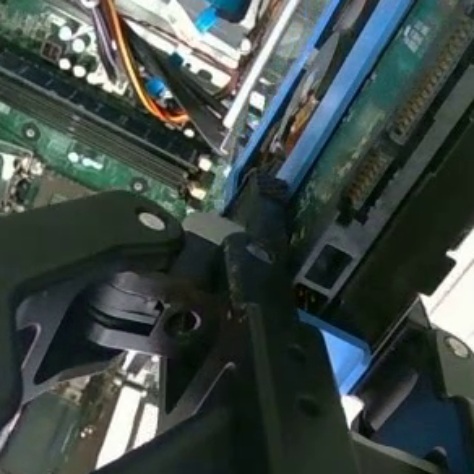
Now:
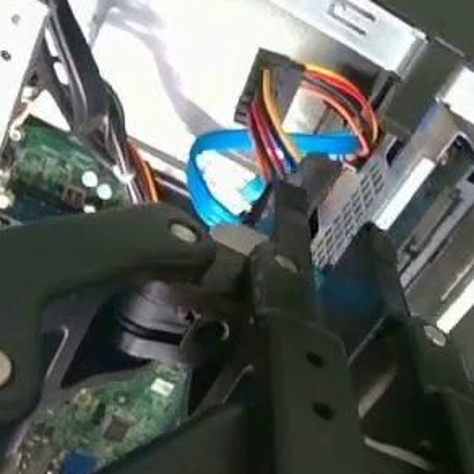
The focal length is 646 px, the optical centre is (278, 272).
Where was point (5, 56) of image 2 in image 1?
out of view
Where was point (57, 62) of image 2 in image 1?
out of view
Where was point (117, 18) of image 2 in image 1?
out of view
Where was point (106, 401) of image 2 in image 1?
hidden
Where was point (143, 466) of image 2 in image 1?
on the gripper
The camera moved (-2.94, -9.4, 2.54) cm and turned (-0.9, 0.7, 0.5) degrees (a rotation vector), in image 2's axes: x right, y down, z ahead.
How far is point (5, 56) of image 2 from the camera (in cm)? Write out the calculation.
In image 1: out of view, so can't triangulate
Depth by eye ≈ 17.0 cm
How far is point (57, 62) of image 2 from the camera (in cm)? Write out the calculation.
In image 1: out of view, so can't triangulate
Depth by eye ≈ 22.7 cm
